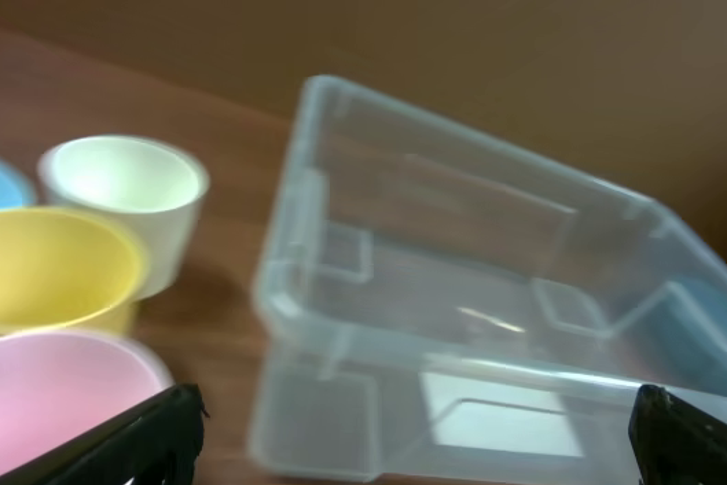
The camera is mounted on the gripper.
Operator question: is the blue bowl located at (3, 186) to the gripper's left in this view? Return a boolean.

true

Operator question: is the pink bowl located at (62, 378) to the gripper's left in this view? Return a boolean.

true

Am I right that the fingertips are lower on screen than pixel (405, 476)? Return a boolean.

false

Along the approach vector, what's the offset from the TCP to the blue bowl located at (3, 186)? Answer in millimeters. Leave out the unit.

176

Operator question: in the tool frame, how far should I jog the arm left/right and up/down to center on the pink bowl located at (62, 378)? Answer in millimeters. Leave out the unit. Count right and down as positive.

(-138, 49)

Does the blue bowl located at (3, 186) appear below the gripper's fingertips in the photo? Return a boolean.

false

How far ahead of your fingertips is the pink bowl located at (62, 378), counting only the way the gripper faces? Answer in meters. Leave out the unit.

0.061

